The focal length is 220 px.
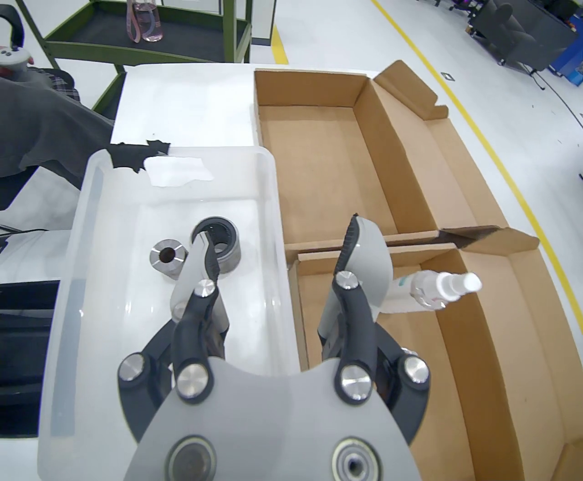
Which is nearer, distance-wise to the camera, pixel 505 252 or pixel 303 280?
pixel 303 280

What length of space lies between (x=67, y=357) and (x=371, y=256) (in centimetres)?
24.4

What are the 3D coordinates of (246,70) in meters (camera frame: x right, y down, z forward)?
(-0.083, -0.348, 0.455)

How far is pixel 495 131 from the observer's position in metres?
1.589

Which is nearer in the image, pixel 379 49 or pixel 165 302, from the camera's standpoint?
pixel 165 302

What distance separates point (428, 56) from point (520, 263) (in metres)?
2.487

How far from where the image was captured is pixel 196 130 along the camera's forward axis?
379 millimetres

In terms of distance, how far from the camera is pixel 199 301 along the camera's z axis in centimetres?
8.3

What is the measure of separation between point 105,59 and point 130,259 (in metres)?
0.813

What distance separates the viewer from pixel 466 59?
6.797 ft

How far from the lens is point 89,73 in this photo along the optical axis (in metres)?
1.183

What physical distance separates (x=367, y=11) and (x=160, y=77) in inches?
112.76

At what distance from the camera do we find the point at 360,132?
0.422 meters

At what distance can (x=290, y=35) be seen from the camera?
1.637 metres

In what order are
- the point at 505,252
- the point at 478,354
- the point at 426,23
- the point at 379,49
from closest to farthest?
the point at 478,354, the point at 505,252, the point at 379,49, the point at 426,23

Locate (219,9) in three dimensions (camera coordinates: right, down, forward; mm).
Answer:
(-433, -1475, 1343)

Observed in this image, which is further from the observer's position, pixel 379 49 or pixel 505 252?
pixel 379 49

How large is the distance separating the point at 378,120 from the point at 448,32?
11.260 feet

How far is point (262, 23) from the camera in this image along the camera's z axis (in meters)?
1.463

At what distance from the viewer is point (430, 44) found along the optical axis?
2036mm

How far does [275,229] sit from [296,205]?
131mm

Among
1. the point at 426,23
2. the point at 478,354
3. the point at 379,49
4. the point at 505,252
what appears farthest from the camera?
the point at 426,23

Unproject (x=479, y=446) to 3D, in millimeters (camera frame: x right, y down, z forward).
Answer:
(238, 261, 228)
